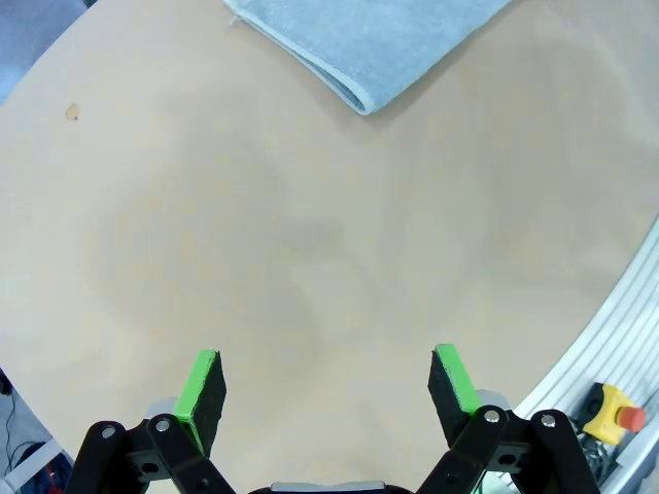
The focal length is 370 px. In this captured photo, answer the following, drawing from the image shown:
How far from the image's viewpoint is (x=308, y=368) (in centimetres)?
29.6

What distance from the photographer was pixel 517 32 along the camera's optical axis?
1.000 ft

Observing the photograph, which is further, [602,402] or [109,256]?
[602,402]

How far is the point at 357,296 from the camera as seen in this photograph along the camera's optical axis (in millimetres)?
297

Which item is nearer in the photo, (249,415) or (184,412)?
(184,412)

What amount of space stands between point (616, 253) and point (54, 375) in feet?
1.919

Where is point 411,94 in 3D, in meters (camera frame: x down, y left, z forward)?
(-0.137, -0.072, 0.298)

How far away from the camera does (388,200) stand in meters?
0.298

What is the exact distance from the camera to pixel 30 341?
0.914 ft

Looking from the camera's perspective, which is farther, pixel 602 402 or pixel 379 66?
pixel 602 402

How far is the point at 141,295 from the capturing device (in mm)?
286

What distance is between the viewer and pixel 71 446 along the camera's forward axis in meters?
0.281

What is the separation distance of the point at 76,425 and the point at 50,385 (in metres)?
0.047

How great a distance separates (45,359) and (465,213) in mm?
416

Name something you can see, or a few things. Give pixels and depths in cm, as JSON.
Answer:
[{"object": "towel", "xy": [371, 42], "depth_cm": 29.5}]

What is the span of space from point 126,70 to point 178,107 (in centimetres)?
7.4

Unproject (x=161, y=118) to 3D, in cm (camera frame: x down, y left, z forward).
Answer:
(-11.5, 14.4, 28.5)

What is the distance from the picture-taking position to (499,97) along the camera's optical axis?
11.94 inches
